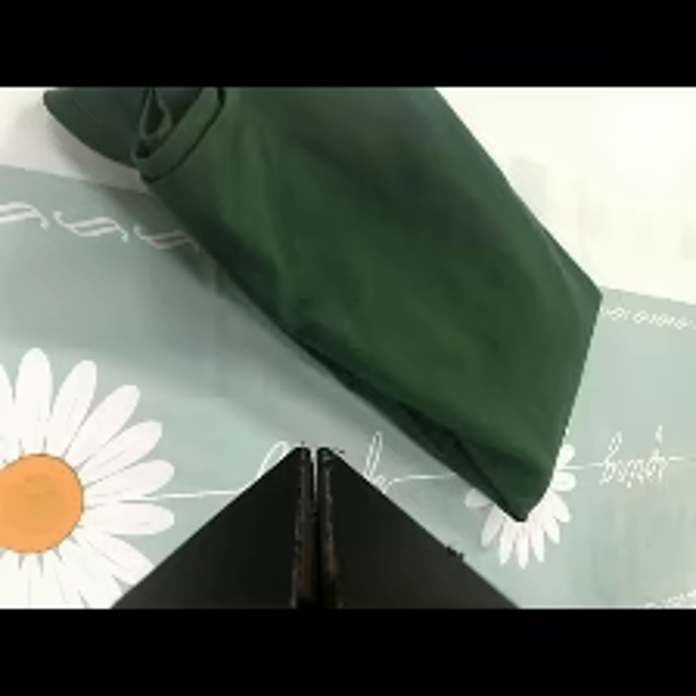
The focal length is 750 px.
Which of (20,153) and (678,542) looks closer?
(20,153)

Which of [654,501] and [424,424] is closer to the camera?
[424,424]

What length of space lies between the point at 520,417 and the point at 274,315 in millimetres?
144

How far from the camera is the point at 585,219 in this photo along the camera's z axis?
54.9cm

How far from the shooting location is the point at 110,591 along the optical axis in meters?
0.300

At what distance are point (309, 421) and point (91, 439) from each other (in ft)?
0.367

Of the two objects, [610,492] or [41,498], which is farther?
[610,492]

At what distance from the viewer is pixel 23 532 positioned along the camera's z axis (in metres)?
0.281

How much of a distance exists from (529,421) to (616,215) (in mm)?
261

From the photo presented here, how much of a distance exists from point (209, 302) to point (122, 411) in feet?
0.214

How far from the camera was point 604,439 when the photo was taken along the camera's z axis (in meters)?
0.539

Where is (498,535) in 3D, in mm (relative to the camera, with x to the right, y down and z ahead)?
(106, 107, 455)

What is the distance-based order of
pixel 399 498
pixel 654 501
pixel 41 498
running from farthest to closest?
1. pixel 654 501
2. pixel 399 498
3. pixel 41 498

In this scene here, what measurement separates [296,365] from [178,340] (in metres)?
0.066

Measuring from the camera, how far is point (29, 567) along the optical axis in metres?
0.281

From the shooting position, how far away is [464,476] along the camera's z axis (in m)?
0.434

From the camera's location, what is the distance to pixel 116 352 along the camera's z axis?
311 mm

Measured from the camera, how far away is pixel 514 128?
0.502 meters

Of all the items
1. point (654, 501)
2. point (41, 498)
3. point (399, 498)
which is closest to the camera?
point (41, 498)

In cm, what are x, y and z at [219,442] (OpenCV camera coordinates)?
(-4.8, 3.7, 33.8)

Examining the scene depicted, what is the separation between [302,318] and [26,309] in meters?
0.114

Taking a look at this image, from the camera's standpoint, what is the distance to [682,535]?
59.7 cm

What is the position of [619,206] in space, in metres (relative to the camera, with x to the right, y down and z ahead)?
(0.231, -0.120, 0.582)
